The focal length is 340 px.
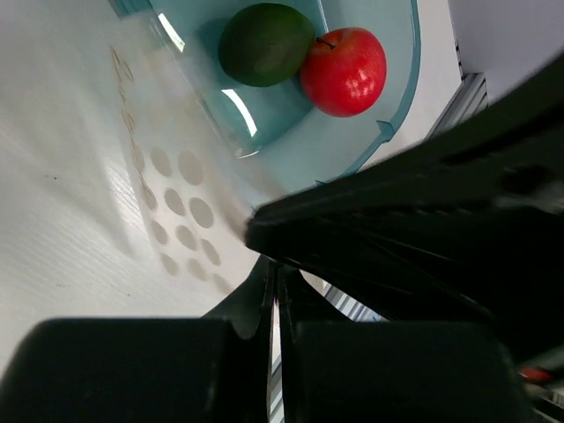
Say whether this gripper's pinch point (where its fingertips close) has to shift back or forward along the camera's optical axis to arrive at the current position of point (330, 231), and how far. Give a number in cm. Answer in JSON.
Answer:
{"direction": "back", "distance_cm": 4.4}

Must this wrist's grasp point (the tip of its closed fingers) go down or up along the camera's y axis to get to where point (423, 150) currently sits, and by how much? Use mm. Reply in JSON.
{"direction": "up", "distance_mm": 38}

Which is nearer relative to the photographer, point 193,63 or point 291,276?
point 291,276

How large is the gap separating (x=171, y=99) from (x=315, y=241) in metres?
0.208

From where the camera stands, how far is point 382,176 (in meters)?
0.100

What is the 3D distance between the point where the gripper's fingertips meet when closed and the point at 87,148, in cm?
17.2

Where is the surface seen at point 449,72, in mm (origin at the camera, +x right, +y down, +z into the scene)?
(271, -231, 554)

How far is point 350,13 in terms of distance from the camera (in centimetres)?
36.6

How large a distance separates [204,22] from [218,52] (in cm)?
2.4

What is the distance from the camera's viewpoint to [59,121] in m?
0.221

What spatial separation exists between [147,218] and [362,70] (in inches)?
8.68

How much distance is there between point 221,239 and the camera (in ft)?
1.078

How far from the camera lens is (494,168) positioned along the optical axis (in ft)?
0.267

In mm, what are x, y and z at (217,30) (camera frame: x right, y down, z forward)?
(-54, -150, 278)

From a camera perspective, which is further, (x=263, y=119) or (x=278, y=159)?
(x=278, y=159)

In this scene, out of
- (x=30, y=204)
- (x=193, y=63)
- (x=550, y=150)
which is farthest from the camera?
(x=193, y=63)

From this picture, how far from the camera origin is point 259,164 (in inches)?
13.31

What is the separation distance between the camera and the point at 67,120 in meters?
0.224

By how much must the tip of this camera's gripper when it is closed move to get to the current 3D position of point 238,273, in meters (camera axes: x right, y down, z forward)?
(-0.044, 0.041, 0.204)

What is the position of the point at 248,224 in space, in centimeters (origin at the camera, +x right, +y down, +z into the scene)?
(-1.2, 0.3, 11.7)

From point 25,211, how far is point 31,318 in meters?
0.077

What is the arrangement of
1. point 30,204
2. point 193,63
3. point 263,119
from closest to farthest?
1. point 30,204
2. point 193,63
3. point 263,119

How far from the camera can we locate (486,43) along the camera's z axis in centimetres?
59.6

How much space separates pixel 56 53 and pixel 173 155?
0.325 feet

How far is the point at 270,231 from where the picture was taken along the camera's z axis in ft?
0.368

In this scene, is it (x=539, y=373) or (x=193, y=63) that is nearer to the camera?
(x=539, y=373)

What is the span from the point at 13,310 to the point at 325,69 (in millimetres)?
300
